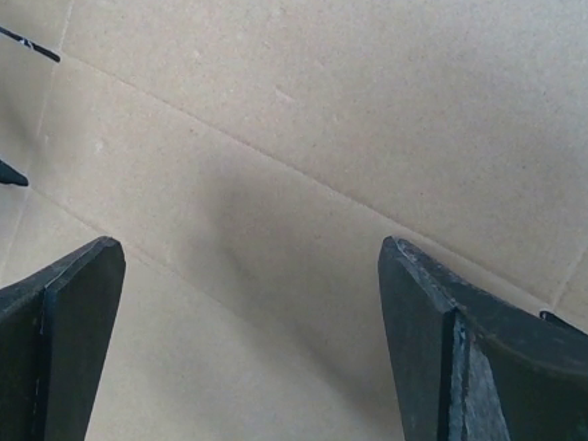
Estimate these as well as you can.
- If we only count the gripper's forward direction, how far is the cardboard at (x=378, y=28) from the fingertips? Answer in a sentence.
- Moving straight along its axis, the tool tip reaches the level of the cardboard at (x=378, y=28) after 4.8 centimeters.
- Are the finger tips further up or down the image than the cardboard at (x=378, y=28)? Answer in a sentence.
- The finger tips are further down in the image.
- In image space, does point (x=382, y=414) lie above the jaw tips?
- No.
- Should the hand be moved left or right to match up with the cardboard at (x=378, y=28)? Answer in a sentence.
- Relative to my fingers, the cardboard at (x=378, y=28) is on my right.
